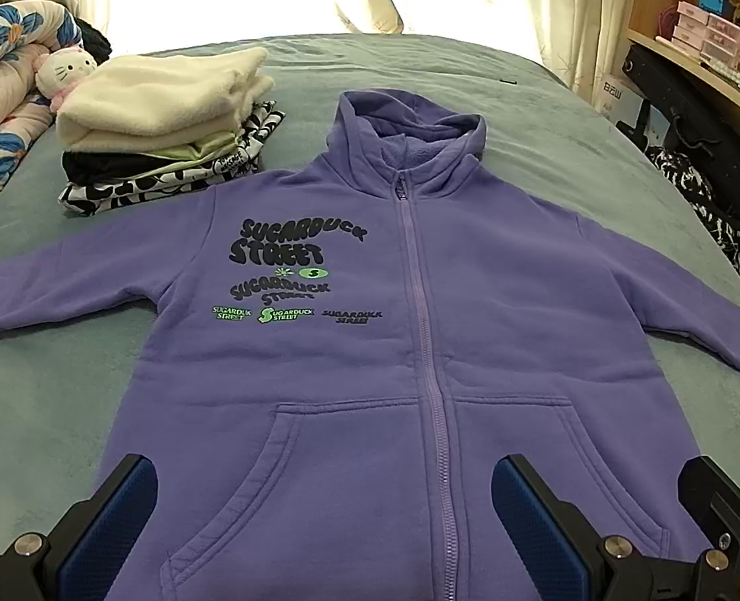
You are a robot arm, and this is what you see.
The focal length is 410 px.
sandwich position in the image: Sandwich not visible.
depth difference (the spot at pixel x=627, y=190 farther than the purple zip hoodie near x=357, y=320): 24.3 cm.
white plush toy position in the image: x=65, y=74
